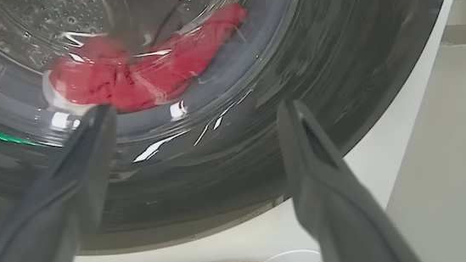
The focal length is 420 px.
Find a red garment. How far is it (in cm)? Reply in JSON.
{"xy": [96, 77], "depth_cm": 40.4}
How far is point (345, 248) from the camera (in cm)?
6.9
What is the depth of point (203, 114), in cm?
38.0
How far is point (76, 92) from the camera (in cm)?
39.1
